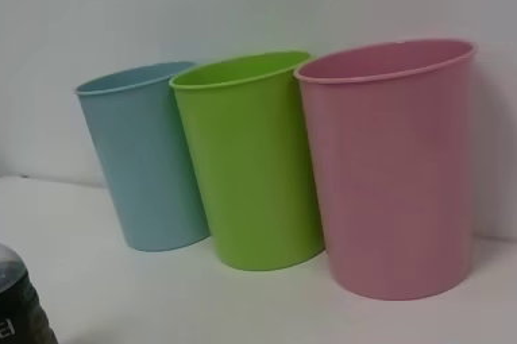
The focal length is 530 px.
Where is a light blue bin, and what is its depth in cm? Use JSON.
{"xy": [147, 154], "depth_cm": 65.9}
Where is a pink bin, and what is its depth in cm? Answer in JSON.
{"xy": [394, 166], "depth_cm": 46.3}
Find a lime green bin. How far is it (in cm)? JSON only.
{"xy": [255, 159], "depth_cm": 56.2}
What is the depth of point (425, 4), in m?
0.53
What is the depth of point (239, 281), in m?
0.61
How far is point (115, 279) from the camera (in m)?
0.67
